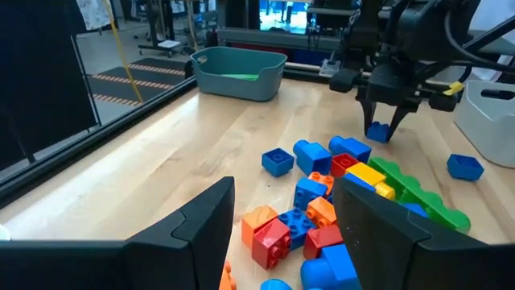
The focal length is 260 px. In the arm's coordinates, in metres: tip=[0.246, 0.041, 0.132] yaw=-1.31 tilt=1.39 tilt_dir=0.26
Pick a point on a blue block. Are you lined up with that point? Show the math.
Blue block: pixel (276, 159)
Spot straight below the gripper: below the picture
Error right in the picture: about 0.016 m
Error up in the picture: about 0.204 m
Picture right, in the arm's axes = (cos(yaw), sin(yaw)) = (cos(-1.31), sin(-1.31)) = (0.258, -0.966)
Picture up, in the arm's axes = (-sin(yaw), cos(yaw)) = (0.966, 0.258)
Move = error right * picture right + error up * picture up = 0.016 * (0.258, -0.966) + 0.204 * (0.966, 0.258) = (0.201, 0.037) m
Goal = tip + move = (0.246, 0.041) + (0.201, 0.037) = (0.447, 0.078) m
Length of the move = sqrt(0.201^2 + 0.037^2) = 0.204 m
Lined up (within 0.02 m)? 0.204 >= 0.02, so no
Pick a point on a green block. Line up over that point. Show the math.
Green block: pixel (410, 194)
Spot straight below the gripper: below the picture
Error right in the picture: about 0.163 m
Error up in the picture: about 0.139 m
Picture right, in the arm's axes = (cos(yaw), sin(yaw)) = (cos(-1.31), sin(-1.31)) = (0.258, -0.966)
Picture up, in the arm's axes = (-sin(yaw), cos(yaw)) = (0.966, 0.258)
Move = error right * picture right + error up * picture up = 0.163 * (0.258, -0.966) + 0.139 * (0.966, 0.258) = (0.176, -0.122) m
Goal = tip + move = (0.246, 0.041) + (0.176, -0.122) = (0.422, -0.081) m
Length of the move = sqrt(0.176^2 + (-0.122)^2) = 0.214 m
Lined up before moving (within 0.02 m)? 0.214 >= 0.02, so no
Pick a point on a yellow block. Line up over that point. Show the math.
Yellow block: pixel (360, 169)
Spot straight below the gripper: below the picture
Error right in the picture: about 0.117 m
Error up in the picture: about 0.177 m
Picture right, in the arm's axes = (cos(yaw), sin(yaw)) = (cos(-1.31), sin(-1.31)) = (0.258, -0.966)
Picture up, in the arm's axes = (-sin(yaw), cos(yaw)) = (0.966, 0.258)
Move = error right * picture right + error up * picture up = 0.117 * (0.258, -0.966) + 0.177 * (0.966, 0.258) = (0.201, -0.067) m
Goal = tip + move = (0.246, 0.041) + (0.201, -0.067) = (0.447, -0.026) m
Length of the move = sqrt(0.201^2 + (-0.067)^2) = 0.212 m
Lined up before moving (within 0.02 m)? 0.212 >= 0.02, so no
